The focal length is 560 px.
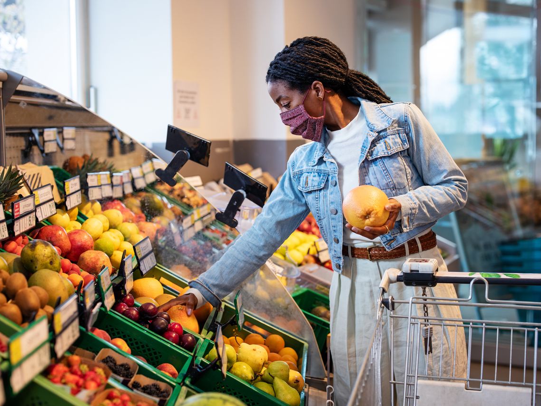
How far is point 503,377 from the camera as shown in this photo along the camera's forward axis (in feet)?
13.7

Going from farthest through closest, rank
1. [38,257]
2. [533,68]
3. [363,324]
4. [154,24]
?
[533,68], [154,24], [363,324], [38,257]

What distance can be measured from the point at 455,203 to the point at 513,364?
301 cm

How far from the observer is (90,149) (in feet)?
7.49

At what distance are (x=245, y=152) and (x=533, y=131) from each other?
254 centimetres

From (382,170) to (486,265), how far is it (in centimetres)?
353

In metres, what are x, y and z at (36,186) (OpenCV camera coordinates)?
(-0.86, -0.06, 2.08)

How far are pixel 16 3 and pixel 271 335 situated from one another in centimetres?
268

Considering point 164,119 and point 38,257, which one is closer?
point 38,257

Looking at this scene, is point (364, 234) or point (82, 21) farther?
point (82, 21)

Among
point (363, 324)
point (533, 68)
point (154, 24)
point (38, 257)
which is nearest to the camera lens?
point (38, 257)

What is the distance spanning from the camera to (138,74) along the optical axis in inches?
153

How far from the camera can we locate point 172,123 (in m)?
3.77

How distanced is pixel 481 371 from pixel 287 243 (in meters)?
2.03

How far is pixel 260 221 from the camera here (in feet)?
7.17

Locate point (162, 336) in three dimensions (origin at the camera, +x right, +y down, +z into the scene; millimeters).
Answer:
(-335, 411, 1740)

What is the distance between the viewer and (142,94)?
388cm

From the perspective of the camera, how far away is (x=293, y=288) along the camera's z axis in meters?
2.74

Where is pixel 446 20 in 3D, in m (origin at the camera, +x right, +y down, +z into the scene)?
(1.71, -1.77, 5.42)

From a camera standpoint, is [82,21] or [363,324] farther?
[82,21]

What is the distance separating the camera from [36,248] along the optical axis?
1.56 metres

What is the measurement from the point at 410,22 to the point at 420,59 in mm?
405

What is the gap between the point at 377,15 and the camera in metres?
5.71
